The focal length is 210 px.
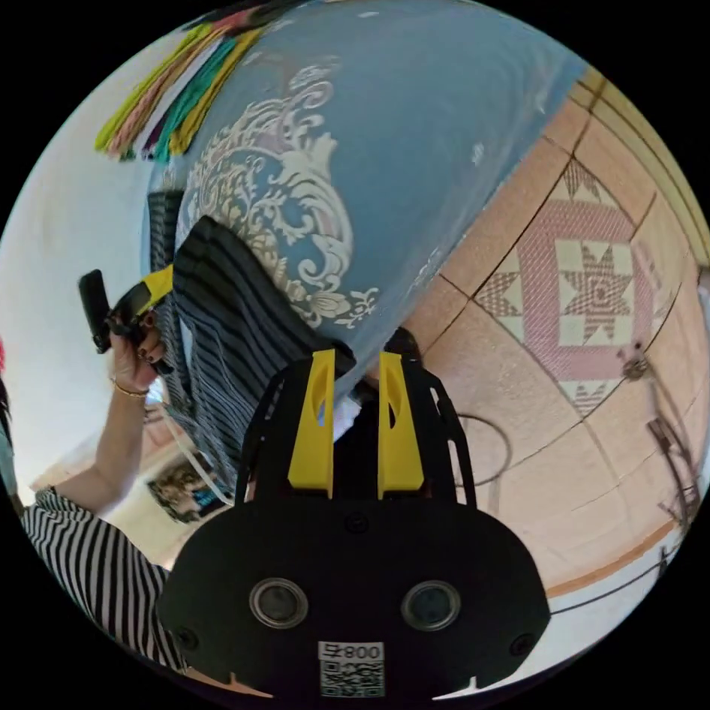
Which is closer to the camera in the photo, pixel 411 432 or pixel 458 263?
pixel 411 432

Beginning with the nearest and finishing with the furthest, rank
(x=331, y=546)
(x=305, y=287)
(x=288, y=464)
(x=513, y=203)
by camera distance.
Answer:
(x=331, y=546), (x=288, y=464), (x=305, y=287), (x=513, y=203)

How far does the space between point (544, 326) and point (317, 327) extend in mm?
528

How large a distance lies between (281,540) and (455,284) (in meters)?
0.573

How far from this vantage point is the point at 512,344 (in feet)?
1.443

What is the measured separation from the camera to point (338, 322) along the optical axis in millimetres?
188

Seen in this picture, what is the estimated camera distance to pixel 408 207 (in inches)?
5.03

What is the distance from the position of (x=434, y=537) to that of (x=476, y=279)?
555 millimetres

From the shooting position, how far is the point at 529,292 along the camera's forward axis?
0.386 meters

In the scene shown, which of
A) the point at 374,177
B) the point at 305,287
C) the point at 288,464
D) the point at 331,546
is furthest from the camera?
the point at 305,287

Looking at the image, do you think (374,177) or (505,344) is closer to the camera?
(374,177)

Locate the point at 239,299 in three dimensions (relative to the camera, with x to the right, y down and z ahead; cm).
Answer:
(-11.4, -5.6, 18.6)

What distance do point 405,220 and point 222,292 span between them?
182mm

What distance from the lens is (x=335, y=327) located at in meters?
0.192

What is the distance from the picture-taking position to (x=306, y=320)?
0.186 meters

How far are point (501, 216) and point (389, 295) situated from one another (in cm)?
46.3

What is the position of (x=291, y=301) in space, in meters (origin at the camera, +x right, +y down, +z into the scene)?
(-0.056, -0.048, 0.178)

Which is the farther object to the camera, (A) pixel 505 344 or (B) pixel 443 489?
(A) pixel 505 344

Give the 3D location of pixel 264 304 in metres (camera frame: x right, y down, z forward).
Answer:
(-0.081, -0.046, 0.176)

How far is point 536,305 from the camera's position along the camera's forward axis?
0.383 metres

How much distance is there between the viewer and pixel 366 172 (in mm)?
108

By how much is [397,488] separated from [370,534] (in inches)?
0.78

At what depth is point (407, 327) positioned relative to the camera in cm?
58.8
